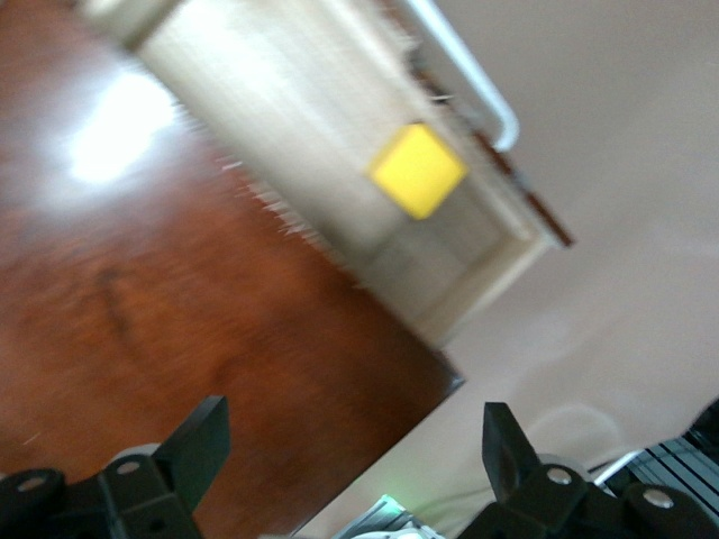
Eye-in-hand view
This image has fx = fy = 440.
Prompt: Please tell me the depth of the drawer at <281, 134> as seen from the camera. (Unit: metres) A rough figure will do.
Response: Approximately 0.36 m.

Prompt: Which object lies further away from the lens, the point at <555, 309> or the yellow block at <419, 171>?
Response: The point at <555, 309>.

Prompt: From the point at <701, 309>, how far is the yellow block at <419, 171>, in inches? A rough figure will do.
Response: Approximately 20 in.

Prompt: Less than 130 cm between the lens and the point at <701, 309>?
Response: Yes.

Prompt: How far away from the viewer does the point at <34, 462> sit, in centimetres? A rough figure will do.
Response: Approximately 28 cm.

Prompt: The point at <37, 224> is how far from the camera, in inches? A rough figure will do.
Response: Approximately 9 in.

